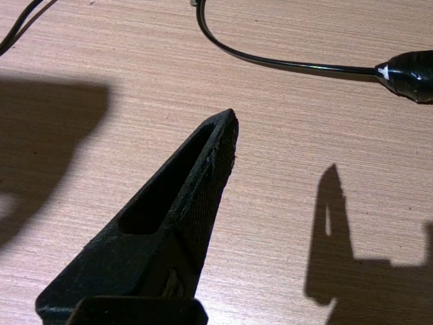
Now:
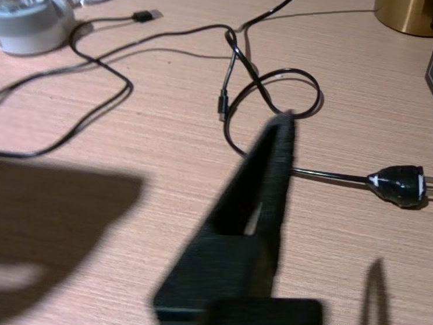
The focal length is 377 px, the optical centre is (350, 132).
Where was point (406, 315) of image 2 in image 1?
[424, 228]
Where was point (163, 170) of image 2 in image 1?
[131, 75]
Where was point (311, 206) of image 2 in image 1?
[311, 107]
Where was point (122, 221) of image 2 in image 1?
[93, 139]
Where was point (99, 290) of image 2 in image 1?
[81, 218]
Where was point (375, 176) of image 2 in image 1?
[384, 67]
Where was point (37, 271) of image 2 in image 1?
[8, 202]
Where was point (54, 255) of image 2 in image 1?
[24, 183]
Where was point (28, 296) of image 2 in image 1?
[5, 229]
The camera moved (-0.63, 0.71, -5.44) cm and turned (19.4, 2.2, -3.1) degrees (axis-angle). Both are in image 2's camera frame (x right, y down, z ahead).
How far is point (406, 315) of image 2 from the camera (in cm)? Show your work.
Same point in image 1: (424, 228)
Lens distortion: small
Without the rotation = (424, 228) rotated by (-19.4, -2.2, 3.1) degrees = (410, 386)
Disparity in y = 386 - 315 = 71 px
Pixels from centre = 386 - 132 = 254 px
Depth = (focal length · move down - pixels from centre · move ahead) / disparity = (377 · 0.71 - 254 · (-5.44)) / 71 = (267.67 - (-1381.76)) / 71 = 1649.43 / 71 = 23.2 cm
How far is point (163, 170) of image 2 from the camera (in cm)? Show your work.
Same point in image 1: (131, 75)
Lens distortion: small
Without the rotation = (131, 75) rotated by (-19.4, -2.2, 3.1) degrees = (111, 191)
Disparity in x = 111 - 163 = -52 px
Pixels from centre = 111 - 350 = -239 px
Depth = (focal length · move right - pixels from centre · move ahead) / disparity = (377 · (-0.63) - (-239) · (-5.44)) / (-52) = (-237.51 - 1300.16) / (-52) = -1537.67 / (-52) = 29.6 cm
